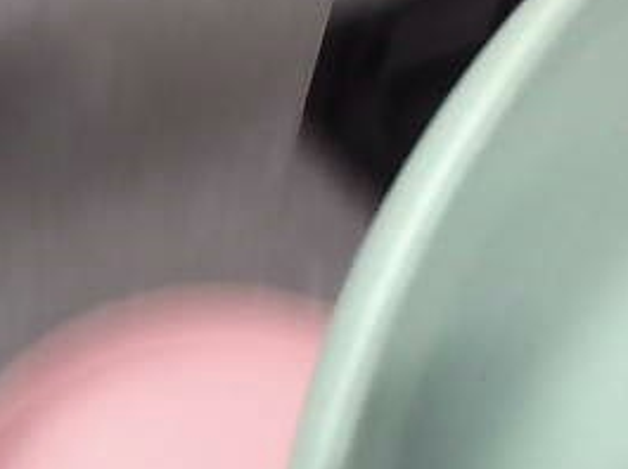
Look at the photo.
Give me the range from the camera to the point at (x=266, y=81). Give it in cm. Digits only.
51.6
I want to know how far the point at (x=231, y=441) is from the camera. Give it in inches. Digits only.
15.5
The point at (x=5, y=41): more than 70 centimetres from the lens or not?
No
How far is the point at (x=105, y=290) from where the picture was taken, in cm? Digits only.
42.9
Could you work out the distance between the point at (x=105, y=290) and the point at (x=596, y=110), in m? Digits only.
0.311
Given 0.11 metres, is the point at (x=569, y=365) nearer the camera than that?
No
